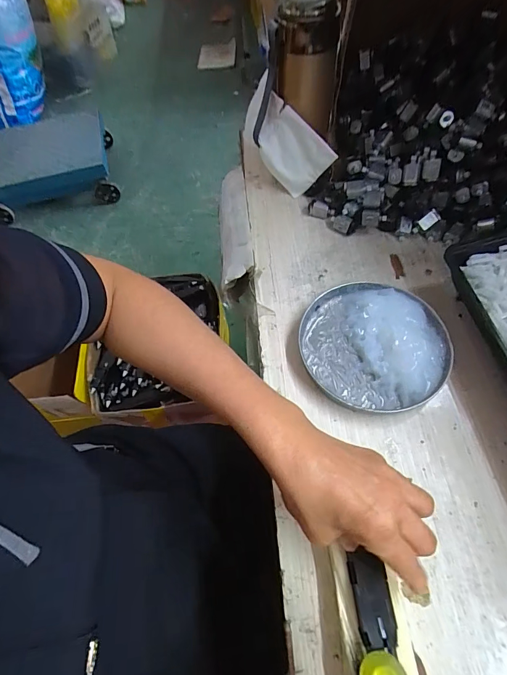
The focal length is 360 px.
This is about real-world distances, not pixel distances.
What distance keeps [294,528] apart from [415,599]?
0.326ft

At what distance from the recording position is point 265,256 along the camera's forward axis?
44.8cm

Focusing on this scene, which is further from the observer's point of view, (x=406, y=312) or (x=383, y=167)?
(x=383, y=167)

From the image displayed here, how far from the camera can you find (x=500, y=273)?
1.169 ft

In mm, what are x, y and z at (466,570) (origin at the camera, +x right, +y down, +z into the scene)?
(163, 179, 278)

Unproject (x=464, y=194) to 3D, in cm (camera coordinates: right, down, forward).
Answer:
(24.9, -16.8, 42.8)

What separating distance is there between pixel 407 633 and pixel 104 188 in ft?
5.68

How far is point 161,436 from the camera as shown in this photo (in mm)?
441

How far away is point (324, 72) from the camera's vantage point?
0.40m

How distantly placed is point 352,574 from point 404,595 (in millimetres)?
50

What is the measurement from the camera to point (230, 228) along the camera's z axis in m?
0.49

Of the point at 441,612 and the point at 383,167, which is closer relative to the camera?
the point at 441,612

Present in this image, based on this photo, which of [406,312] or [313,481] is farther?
[406,312]

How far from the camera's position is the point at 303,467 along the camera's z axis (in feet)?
0.74

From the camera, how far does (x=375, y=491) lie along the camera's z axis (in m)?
0.22

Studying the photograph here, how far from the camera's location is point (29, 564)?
0.16 m

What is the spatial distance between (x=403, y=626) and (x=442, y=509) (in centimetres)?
9.1

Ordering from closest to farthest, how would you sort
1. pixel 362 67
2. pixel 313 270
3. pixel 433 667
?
pixel 433 667 < pixel 313 270 < pixel 362 67

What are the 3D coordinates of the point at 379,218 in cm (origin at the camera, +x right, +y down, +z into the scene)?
(14.9, -14.2, 43.1)

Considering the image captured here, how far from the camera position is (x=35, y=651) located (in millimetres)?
160

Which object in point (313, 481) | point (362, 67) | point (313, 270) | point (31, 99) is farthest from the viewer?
point (31, 99)

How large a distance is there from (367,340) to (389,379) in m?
0.04

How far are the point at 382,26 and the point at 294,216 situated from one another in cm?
25.8
